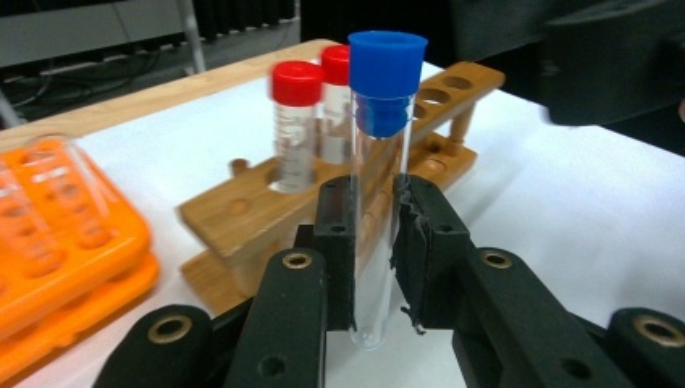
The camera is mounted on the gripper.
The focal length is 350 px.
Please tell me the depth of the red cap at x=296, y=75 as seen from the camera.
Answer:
Roughly 127 mm.
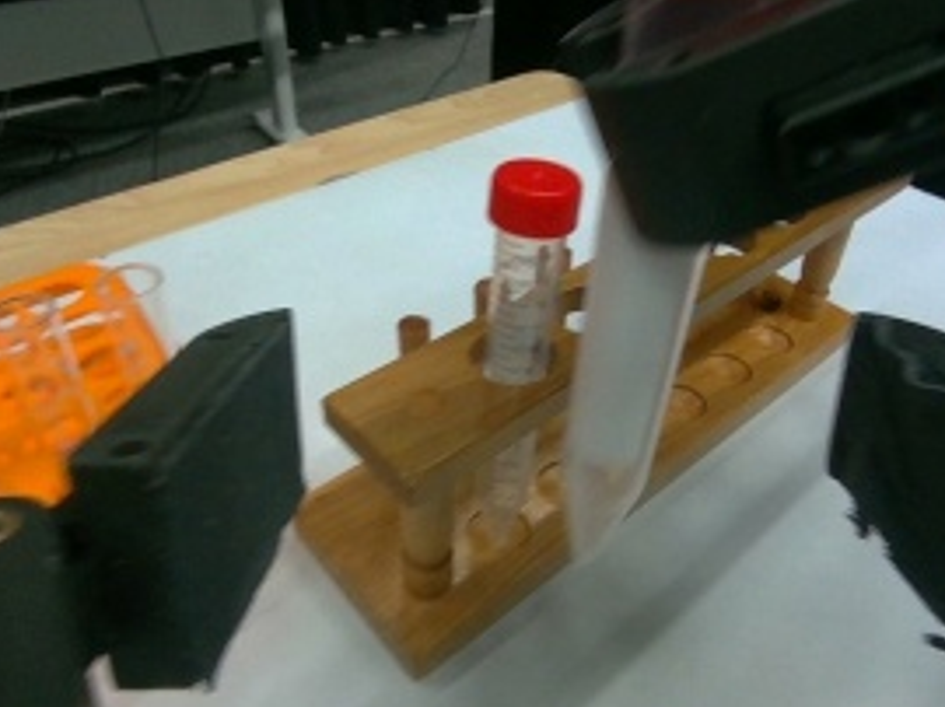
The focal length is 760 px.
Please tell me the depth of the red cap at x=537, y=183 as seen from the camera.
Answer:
Roughly 168 mm.
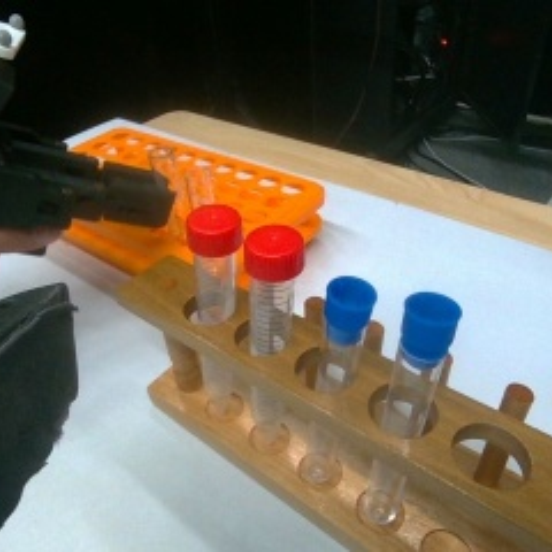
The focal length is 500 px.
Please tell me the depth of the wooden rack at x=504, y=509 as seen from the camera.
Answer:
Roughly 139 mm.
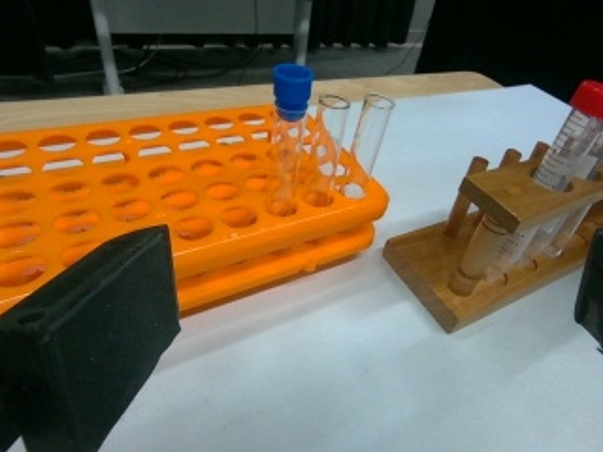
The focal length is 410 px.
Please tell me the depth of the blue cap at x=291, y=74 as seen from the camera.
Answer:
Roughly 169 mm.
